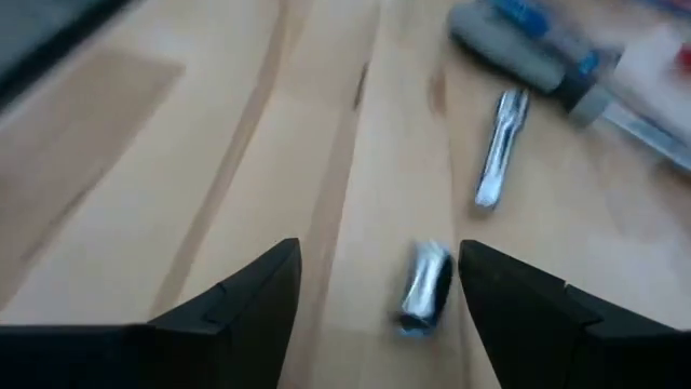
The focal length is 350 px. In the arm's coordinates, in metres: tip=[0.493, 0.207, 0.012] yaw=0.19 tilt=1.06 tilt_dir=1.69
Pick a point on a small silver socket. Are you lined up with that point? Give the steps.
Small silver socket: at (423, 283)
Going straight down, the gripper lands at: (377, 274)
Error right in the picture: about 0.013 m
Error up in the picture: about -0.008 m
Picture right, in the arm's axes = (cos(yaw), sin(yaw)) = (cos(0.19), sin(0.19)) = (0.982, 0.189)
Picture up, in the arm's axes = (-sin(yaw), cos(yaw)) = (-0.189, 0.982)
Move = error right * picture right + error up * picture up = 0.013 * (0.982, 0.189) + (-0.008) * (-0.189, 0.982) = (0.014, -0.005) m
New position = tip + move = (0.493, 0.207) + (0.014, -0.005) = (0.507, 0.202) m
Length of the move = sqrt(0.014^2 + (-0.005)^2) = 0.015 m
Lined up (within 0.02 m)? 0.015 < 0.02, so yes
